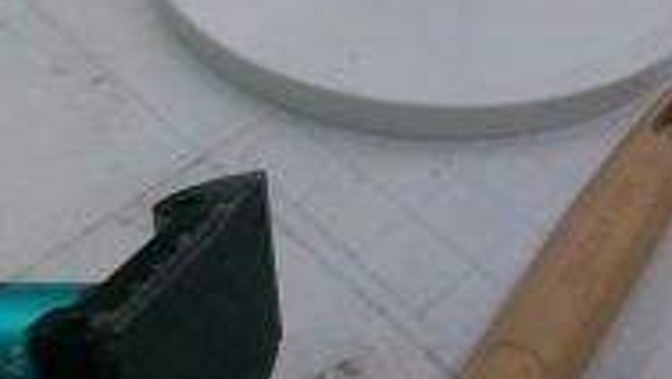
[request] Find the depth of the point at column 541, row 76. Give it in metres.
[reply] 0.215 m or so.
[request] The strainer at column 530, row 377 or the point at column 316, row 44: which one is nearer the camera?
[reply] The strainer at column 530, row 377.
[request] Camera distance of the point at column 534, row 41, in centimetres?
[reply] Around 22.6 cm.
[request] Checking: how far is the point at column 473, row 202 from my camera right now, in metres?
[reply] About 0.204 m from the camera.
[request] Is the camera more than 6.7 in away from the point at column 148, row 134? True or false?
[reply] true
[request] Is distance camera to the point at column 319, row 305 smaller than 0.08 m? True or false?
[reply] false
